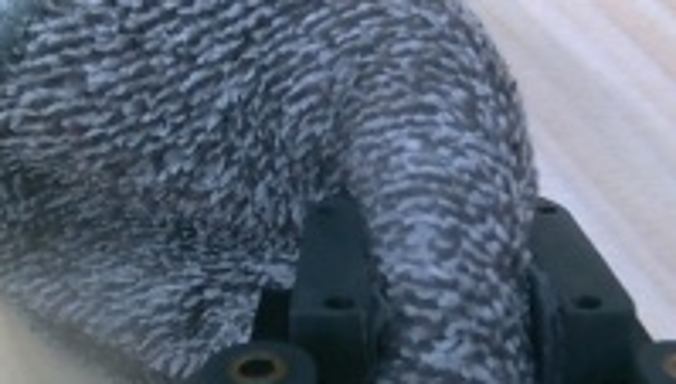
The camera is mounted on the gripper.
- I want to know how far pixel <371, 178> is from the camera.
- 82 mm
- Where along the depth axis is the bunched grey cloth at pixel <208, 76>, counting from the camera?
- 87 mm
- So how far away from us is pixel <307, 79> in this picture?
- 87 mm
